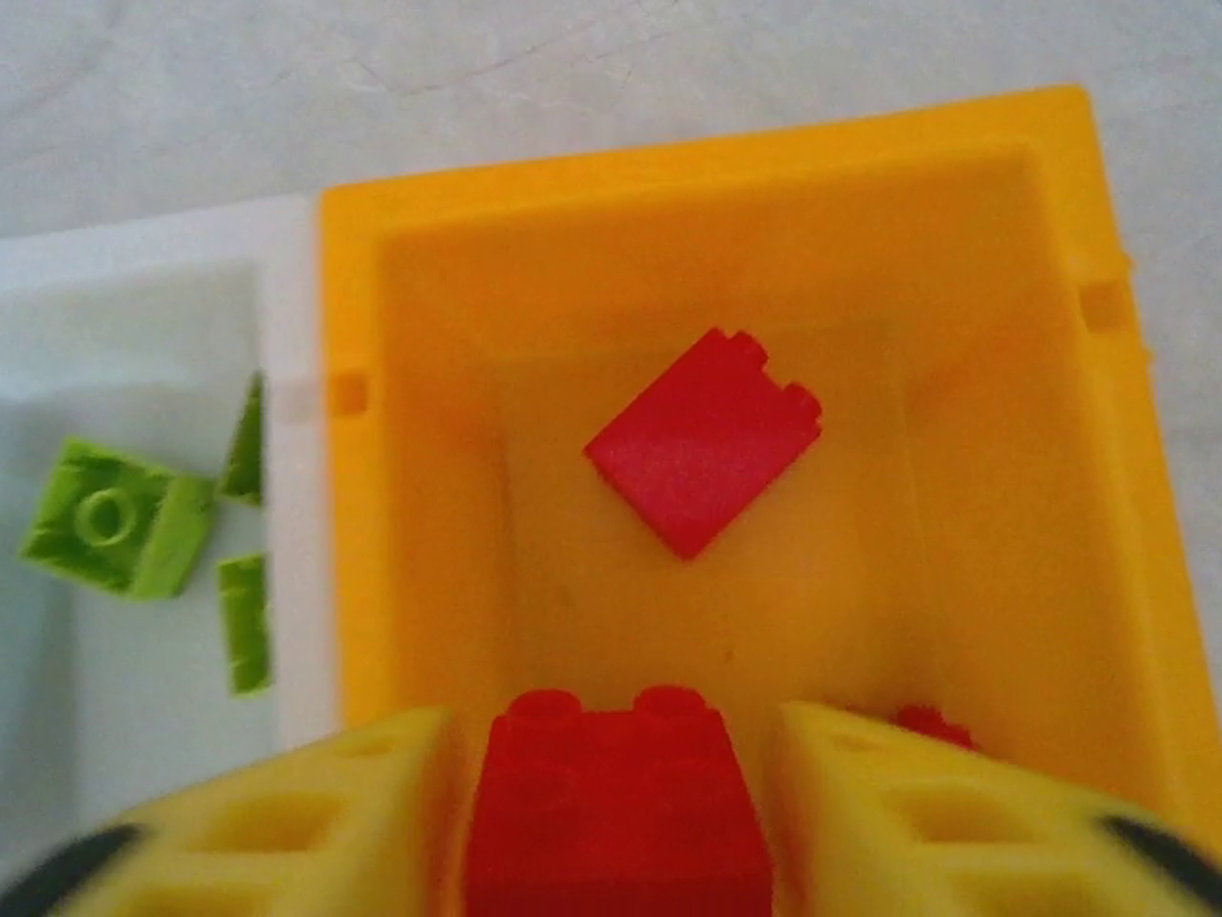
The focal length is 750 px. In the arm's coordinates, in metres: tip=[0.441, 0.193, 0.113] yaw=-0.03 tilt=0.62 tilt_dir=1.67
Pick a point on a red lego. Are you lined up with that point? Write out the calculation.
Red lego: at (711, 434)
Going straight down, the gripper lands at: (614, 744)
Gap right in the picture ≈ 0.015 m
Gap up in the picture ≈ 0.049 m
Picture right, in the arm's axes = (cos(yaw), sin(yaw)) = (cos(-0.03), sin(-0.03)) = (1.000, -0.030)
Picture up, in the arm's axes = (-sin(yaw), cos(yaw)) = (0.030, 1.000)
Move = gap right × picture right + gap up × picture up = 0.015 × (1.000, -0.030) + 0.049 × (0.030, 1.000) = (0.016, 0.049) m
Target = tip + move = (0.441, 0.193) + (0.016, 0.049) = (0.457, 0.242) m
Length of the move = √(0.016² + 0.049²) = 0.052 m
Lined up (within 0.02 m)? 0.052 ≥ 0.02, so no
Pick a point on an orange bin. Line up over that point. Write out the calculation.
Orange bin: at (969, 554)
Going straight down, the gripper lands at: (614, 744)
Gap right in the picture ≈ 0.067 m
Gap up in the picture ≈ 0.025 m
Picture right, in the arm's axes = (cos(yaw), sin(yaw)) = (cos(-0.03), sin(-0.03)) = (1.000, -0.030)
Picture up, in the arm's axes = (-sin(yaw), cos(yaw)) = (0.030, 1.000)
Move = gap right × picture right + gap up × picture up = 0.067 × (1.000, -0.030) + 0.025 × (0.030, 1.000) = (0.068, 0.023) m
Target = tip + move = (0.441, 0.193) + (0.068, 0.023) = (0.509, 0.216) m
Length of the move = √(0.068² + 0.023²) = 0.072 m
Lined up before moving (within 0.02 m)? 0.072 ≥ 0.02, so no
